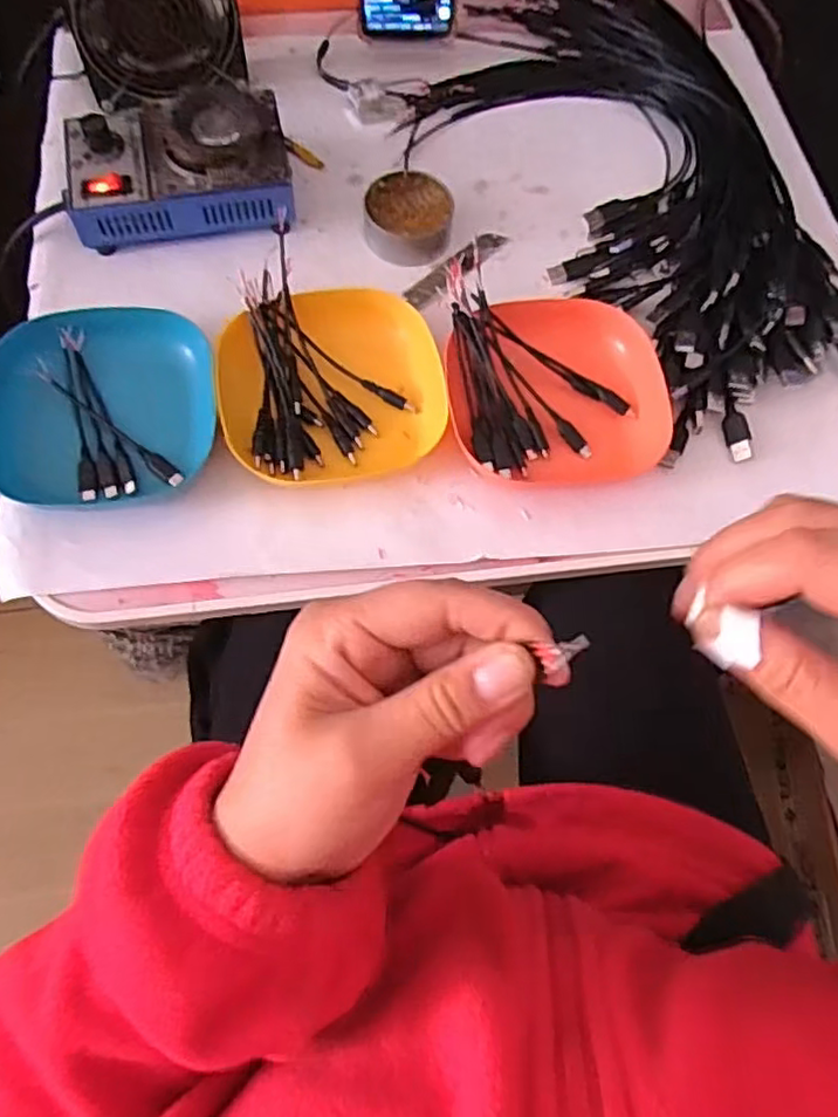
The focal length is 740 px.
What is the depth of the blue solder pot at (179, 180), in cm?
52.4
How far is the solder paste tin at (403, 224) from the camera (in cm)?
54.0
